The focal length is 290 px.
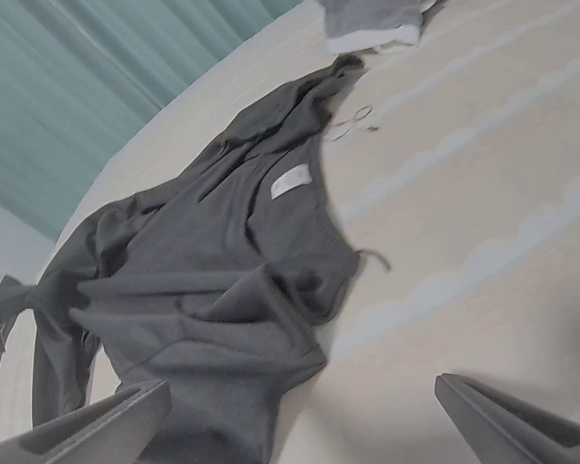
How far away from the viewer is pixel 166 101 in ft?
4.934

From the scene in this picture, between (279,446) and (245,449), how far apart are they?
0.050 feet

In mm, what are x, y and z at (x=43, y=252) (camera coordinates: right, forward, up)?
(-2131, 2056, -164)

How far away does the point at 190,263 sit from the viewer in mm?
220

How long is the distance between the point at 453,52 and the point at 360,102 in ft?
0.316

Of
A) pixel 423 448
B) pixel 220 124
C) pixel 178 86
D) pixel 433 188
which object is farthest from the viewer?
pixel 178 86

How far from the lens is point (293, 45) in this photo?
0.512 m

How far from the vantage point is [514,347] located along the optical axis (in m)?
0.085

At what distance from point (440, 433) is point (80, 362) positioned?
32.5 centimetres

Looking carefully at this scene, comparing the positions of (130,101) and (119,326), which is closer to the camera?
(119,326)

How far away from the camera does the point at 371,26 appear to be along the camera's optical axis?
0.277 metres

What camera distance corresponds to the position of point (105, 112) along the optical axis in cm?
148.6

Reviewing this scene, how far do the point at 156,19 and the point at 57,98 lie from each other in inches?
30.61

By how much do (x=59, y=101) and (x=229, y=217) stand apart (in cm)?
191.2

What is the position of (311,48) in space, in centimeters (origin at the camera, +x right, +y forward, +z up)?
(3.5, 42.6, 29.7)

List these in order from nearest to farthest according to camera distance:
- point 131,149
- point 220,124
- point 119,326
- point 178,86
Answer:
point 119,326 → point 220,124 → point 131,149 → point 178,86

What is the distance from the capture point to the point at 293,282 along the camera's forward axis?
0.468 ft

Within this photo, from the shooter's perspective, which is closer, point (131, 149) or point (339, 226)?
point (339, 226)

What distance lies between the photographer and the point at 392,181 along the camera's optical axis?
168mm

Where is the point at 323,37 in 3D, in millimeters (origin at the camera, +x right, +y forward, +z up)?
(55, 431, 325)

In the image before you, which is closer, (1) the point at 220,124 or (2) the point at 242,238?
(2) the point at 242,238

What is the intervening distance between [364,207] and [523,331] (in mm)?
106

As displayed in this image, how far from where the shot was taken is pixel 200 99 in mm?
736
